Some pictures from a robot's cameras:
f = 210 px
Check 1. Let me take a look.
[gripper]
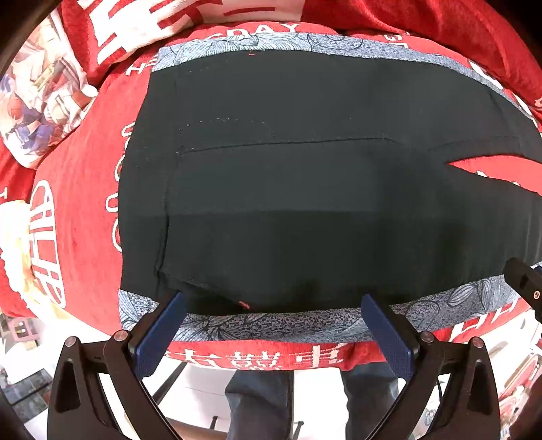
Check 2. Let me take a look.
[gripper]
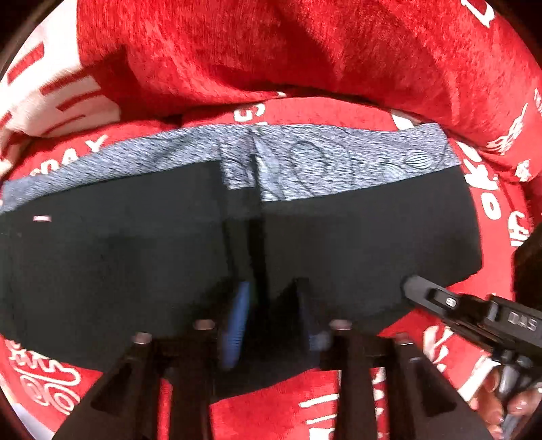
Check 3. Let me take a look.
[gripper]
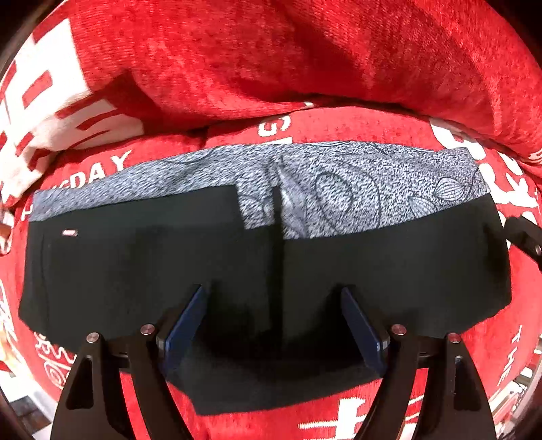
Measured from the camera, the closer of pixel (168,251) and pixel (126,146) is pixel (168,251).
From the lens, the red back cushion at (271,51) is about 11.1 cm away.
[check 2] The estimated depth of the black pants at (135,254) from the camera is 13.9 cm.
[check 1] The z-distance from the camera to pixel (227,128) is 13.8 cm.
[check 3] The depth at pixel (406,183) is 12.2 cm.
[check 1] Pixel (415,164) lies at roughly 12.1 cm from the camera.
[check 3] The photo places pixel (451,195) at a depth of 11.6 cm.
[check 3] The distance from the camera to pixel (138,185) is 14.4 cm.
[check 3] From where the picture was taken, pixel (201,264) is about 13.6 cm away.
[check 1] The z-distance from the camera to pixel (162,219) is 13.7 cm.
